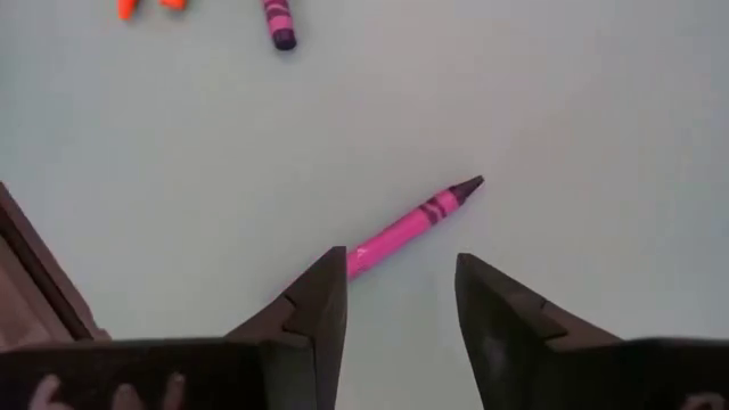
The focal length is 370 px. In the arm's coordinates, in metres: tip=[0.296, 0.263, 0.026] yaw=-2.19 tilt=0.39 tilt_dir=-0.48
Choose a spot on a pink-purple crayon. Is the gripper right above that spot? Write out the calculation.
Pink-purple crayon: at (441, 205)
Where the gripper would land: (399, 259)
Error right in the picture: about 0.014 m
Error up in the picture: about 0.020 m
Picture right, in the arm's axes = (cos(yaw), sin(yaw)) = (cos(-2.19), sin(-2.19)) = (-0.580, -0.814)
Picture up, in the arm's axes = (-sin(yaw), cos(yaw)) = (0.814, -0.580)
Move = error right * picture right + error up * picture up = 0.014 * (-0.580, -0.814) + 0.020 * (0.814, -0.580) = (0.008, -0.023) m
Goal = tip + move = (0.296, 0.263) + (0.008, -0.023) = (0.304, 0.240) m
Length of the move = sqrt(0.008^2 + (-0.023)^2) = 0.024 m
Lined up (within 0.02 m)? 0.024 >= 0.02, so no
